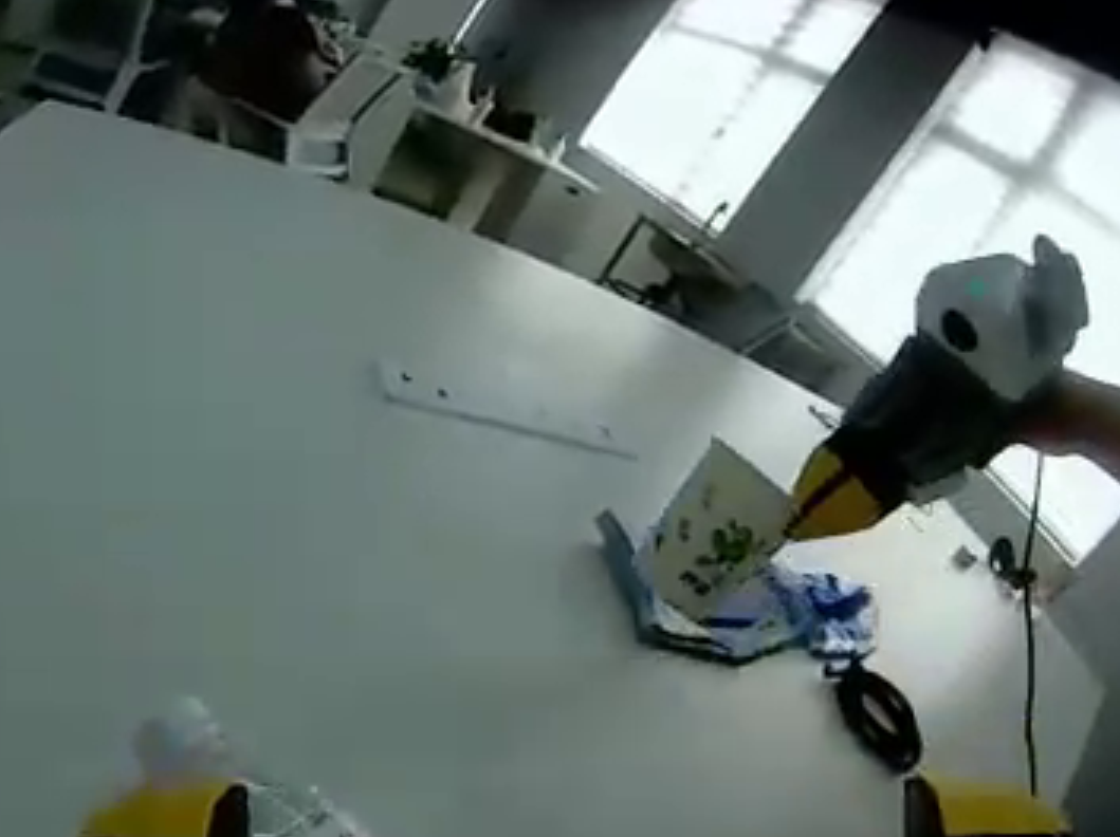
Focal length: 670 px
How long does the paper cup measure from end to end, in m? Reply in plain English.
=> The estimate for the length of the paper cup is 0.084 meters.
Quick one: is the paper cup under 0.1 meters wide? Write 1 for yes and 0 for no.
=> 1
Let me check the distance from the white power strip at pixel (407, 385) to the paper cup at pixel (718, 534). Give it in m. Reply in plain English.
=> The white power strip at pixel (407, 385) and the paper cup at pixel (718, 534) sit about 0.313 meters from each other.
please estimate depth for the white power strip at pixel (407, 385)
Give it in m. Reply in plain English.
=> The distance from the camera to the white power strip at pixel (407, 385) comes out to 0.535 meters.
